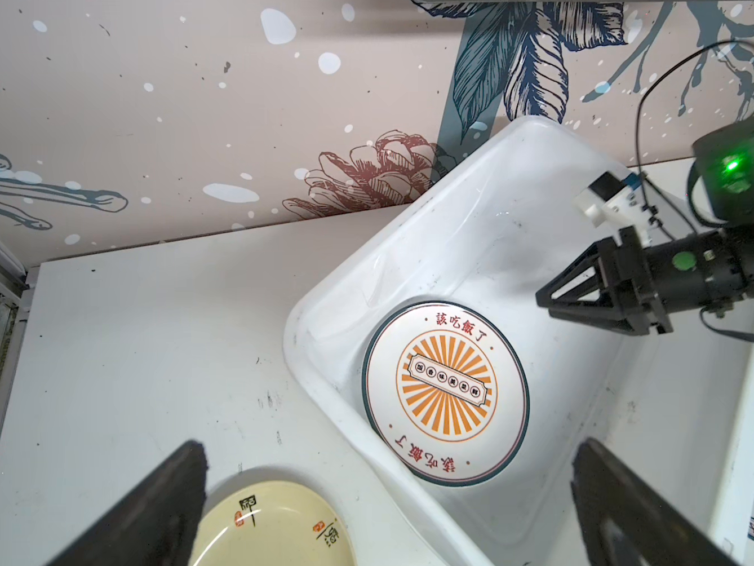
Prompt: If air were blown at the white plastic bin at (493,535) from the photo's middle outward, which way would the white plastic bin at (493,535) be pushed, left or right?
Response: right

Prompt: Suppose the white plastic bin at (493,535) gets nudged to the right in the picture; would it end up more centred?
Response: no

